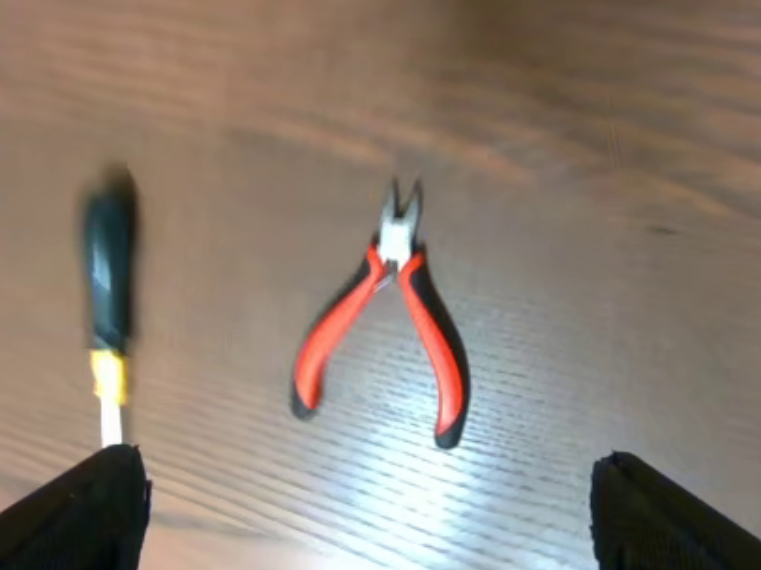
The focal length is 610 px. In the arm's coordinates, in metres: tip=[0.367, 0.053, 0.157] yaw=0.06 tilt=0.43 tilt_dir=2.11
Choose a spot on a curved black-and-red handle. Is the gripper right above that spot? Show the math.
Curved black-and-red handle: at (428, 310)
Spot straight below the gripper: (452, 317)
Gap right in the image ≈ -0.010 m
Gap up in the image ≈ 0.004 m
Image right, in the arm's axes = (cos(yaw), sin(yaw)) = (cos(0.06), sin(0.06)) = (0.998, 0.060)
Image up, in the arm's axes = (-sin(yaw), cos(yaw)) = (-0.060, 0.998)
Move = gap right · image right + gap up · image up = -0.010 · (0.998, 0.060) + 0.004 · (-0.060, 0.998) = (-0.010, 0.003) m
New position = tip + move = (0.367, 0.053) + (-0.010, 0.003) = (0.357, 0.056) m
Distance to move = √((-0.010)² + 0.003²) = 0.010 m
Lined up (within 0.02 m)? 0.010 < 0.02, so yes
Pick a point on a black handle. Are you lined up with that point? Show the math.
Black handle: at (111, 216)
Spot straight below the gripper: (452, 317)
Gap right in the image ≈ -0.151 m
Gap up in the image ≈ 0.041 m
Image right, in the arm's axes = (cos(yaw), sin(yaw)) = (cos(0.06), sin(0.06)) = (0.998, 0.060)
Image up, in the arm's axes = (-sin(yaw), cos(yaw)) = (-0.060, 0.998)
Move = gap right · image right + gap up · image up = -0.151 · (0.998, 0.060) + 0.041 · (-0.060, 0.998) = (-0.153, 0.032) m
New position = tip + move = (0.367, 0.053) + (-0.153, 0.032) = (0.214, 0.085) m
Distance to move = √((-0.153)² + 0.032²) = 0.156 m
Lined up (within 0.02 m)? 0.156 ≥ 0.02, so no
